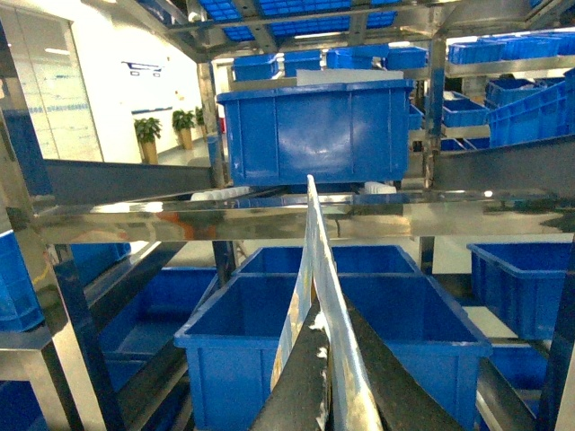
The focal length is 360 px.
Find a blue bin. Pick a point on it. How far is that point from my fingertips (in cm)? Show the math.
Where the fingertips would meet: pixel (327, 305), depth ≈ 10.0 cm
Blue bin: pixel (284, 130), depth ≈ 65.5 cm
Ahead = object depth - fingertip depth = 65.5 - 10.0 = 55.5 cm
Right of the fingertips ≈ -3.0 cm
Down from the fingertips ≈ -19.0 cm
Straight-line distance = sqrt(ahead^2 + right^2 + down^2) = sqrt(55.5^2 + (-3.0)^2 + (-19.0)^2) = 58.7 cm
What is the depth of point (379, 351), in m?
0.073
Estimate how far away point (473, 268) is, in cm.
110.0
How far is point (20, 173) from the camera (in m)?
0.405
